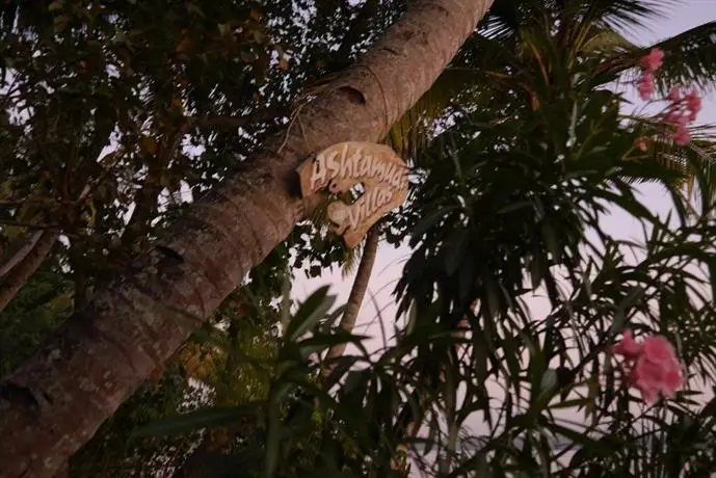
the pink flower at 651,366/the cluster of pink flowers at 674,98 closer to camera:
the pink flower
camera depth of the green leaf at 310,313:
144 cm
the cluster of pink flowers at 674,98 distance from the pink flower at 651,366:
57 cm
